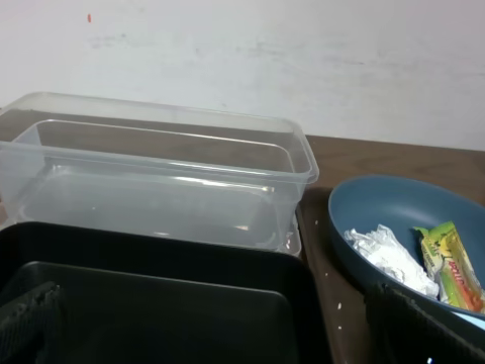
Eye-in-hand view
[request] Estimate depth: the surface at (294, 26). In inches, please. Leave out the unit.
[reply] 21
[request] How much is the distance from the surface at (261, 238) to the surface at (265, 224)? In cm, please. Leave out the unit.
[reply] 2
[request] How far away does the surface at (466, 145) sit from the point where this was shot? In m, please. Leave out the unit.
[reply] 0.67
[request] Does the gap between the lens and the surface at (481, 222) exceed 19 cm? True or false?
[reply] True.
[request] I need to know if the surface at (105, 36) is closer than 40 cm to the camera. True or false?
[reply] False.
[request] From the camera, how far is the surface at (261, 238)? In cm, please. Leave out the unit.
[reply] 34
